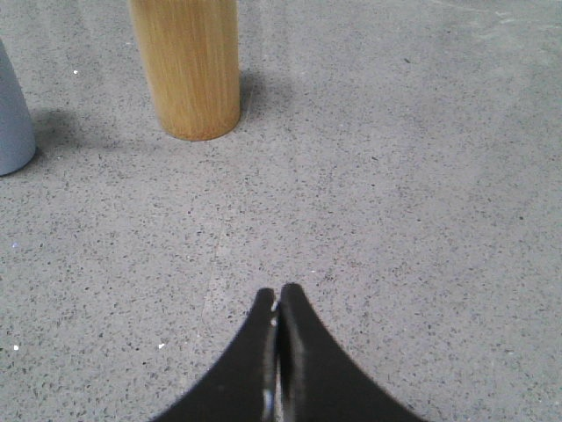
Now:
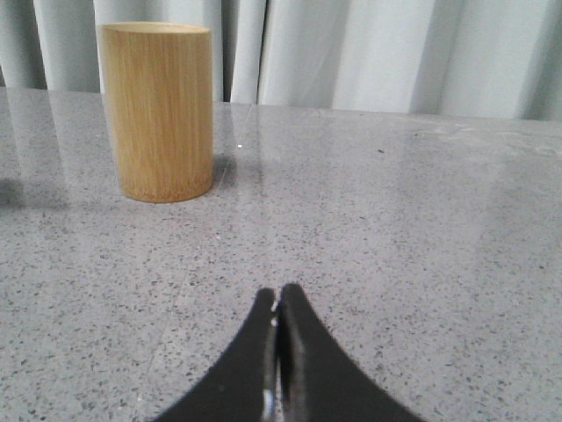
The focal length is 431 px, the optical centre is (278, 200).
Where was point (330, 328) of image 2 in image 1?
[333, 279]
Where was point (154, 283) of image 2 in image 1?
[198, 234]
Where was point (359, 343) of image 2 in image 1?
[353, 293]
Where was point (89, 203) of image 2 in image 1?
[135, 141]
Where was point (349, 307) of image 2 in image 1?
[349, 259]
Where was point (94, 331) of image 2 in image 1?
[160, 279]
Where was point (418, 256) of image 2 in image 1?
[416, 205]
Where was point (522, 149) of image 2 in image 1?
[555, 53]
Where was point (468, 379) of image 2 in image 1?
[429, 326]
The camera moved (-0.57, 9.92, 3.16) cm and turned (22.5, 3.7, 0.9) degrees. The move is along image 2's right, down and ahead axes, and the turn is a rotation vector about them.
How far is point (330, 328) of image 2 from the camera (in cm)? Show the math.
Match in image 1: (333, 279)
Lens distortion: small
With the camera's turn undone = (333, 279) rotated by (-22.5, -3.7, -0.9) degrees = (314, 476)
Disparity in y = 476 - 328 = 148 px
Pixels from centre = 476 - 200 = 276 px
Depth = (focal length · move down - pixels from centre · move ahead) / disparity = (431 · 9.92 - 276 · 3.16) / 148 = (4275.52 - 872.16) / 148 = 3403.36 / 148 = 23.0 cm
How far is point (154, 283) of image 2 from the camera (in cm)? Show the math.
Match in image 1: (198, 234)
Lens distortion: small
With the camera's turn undone = (198, 234) rotated by (-22.5, -3.7, -0.9) degrees = (159, 424)
Disparity in y = 424 - 283 = 141 px
Pixels from centre = 424 - 200 = 224 px
Depth = (focal length · move down - pixels from centre · move ahead) / disparity = (431 · 9.92 - 224 · 3.16) / 141 = (4275.52 - 707.84) / 141 = 3567.68 / 141 = 25.3 cm
